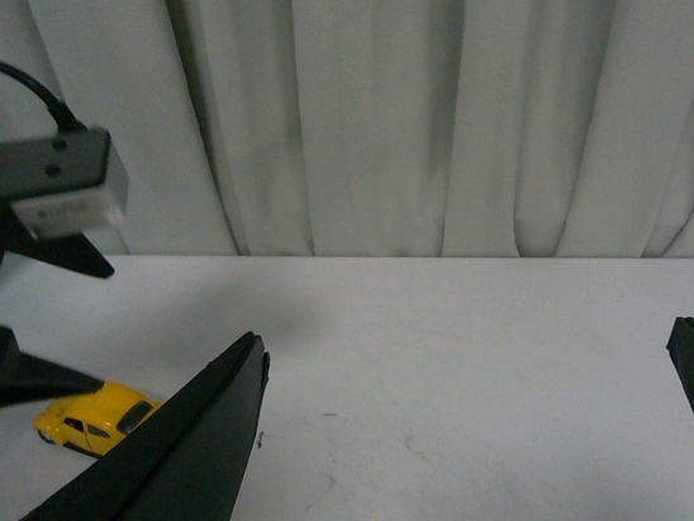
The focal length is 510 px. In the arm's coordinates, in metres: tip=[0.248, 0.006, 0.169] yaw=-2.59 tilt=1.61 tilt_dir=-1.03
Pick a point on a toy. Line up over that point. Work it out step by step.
Toy: at (89, 421)
Where the gripper would land: below the picture
Gap right in the picture: about -0.233 m
Gap up in the picture: about 0.169 m
Picture right, in the arm's axes = (cos(yaw), sin(yaw)) = (cos(-2.59), sin(-2.59)) = (-0.852, -0.524)
Picture up, in the arm's axes = (-sin(yaw), cos(yaw)) = (0.524, -0.852)
Move = gap right * picture right + gap up * picture up = -0.233 * (-0.852, -0.524) + 0.169 * (0.524, -0.852) = (0.287, -0.022) m
Goal = tip + move = (0.248, 0.006) + (0.287, -0.022) = (0.535, -0.016) m
Distance to move = sqrt(0.287^2 + (-0.022)^2) = 0.288 m
Lined up before the move (within 0.02 m)? 0.288 >= 0.02, so no
